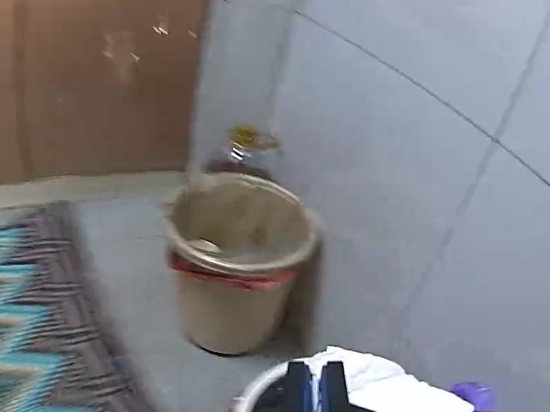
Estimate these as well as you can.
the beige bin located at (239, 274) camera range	63.2 cm
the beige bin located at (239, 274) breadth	23.9 cm
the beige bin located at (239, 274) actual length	35.2 cm
